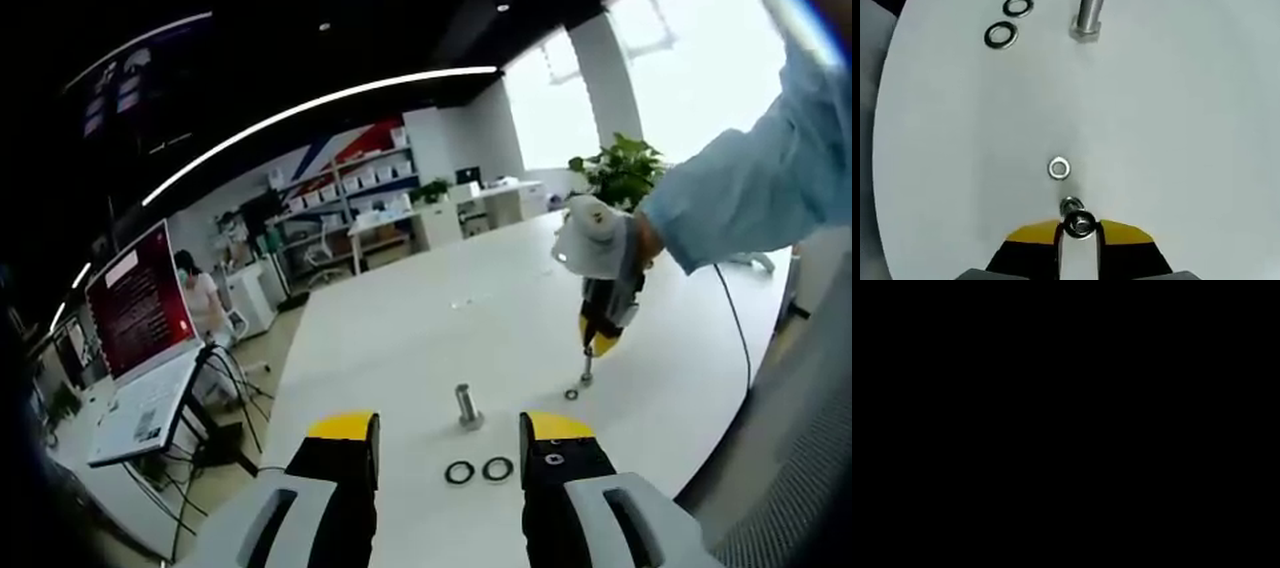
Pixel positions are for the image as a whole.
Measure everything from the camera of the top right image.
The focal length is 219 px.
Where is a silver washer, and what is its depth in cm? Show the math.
Pixel: (1059, 167)
Opposite edges: (1050, 160), (1068, 177)
Size in pixels = √((1068 - 1050)² + (177 - 160)²) = 25 px
Actual size ≈ 2.1 cm
Depth = focal length × actual size / size in pixels = 219 × 2.1 / 25 = 18.4 cm
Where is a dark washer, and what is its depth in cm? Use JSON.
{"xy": [1081, 224], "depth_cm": 11.9}
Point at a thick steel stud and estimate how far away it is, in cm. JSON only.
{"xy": [1089, 7], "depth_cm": 16.7}
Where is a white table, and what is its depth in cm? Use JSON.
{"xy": [1193, 117], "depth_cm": 20.2}
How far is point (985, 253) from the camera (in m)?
0.15
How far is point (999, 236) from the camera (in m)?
0.16
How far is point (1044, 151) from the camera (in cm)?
18.2
